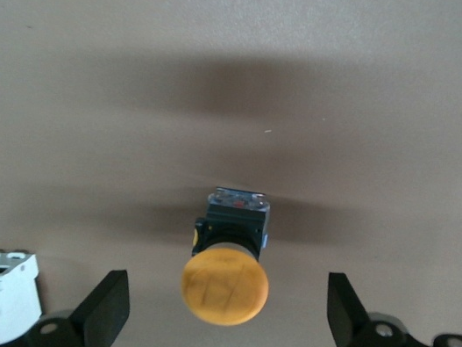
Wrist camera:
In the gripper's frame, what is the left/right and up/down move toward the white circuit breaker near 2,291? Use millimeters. Move the gripper 141mm to the left and 25mm down.
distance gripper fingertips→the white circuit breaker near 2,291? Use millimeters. Looks like 148mm.
